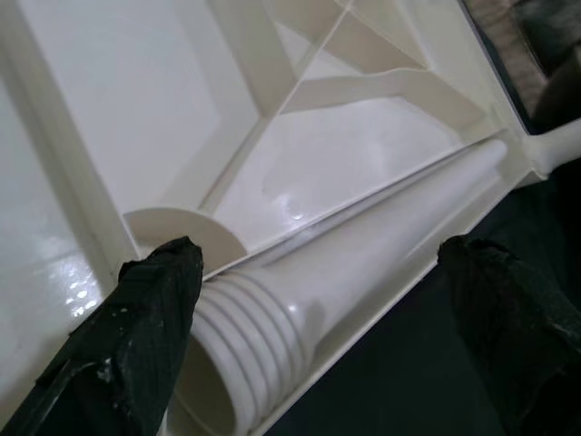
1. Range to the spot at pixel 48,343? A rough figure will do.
4 in
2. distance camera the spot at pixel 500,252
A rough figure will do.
3 in
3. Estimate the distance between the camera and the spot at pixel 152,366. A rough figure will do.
3 in
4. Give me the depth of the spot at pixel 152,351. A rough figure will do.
3 in
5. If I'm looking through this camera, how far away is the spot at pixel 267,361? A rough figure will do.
4 in
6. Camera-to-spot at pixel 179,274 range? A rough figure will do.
3 in
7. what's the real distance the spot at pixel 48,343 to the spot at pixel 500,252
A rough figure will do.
5 in
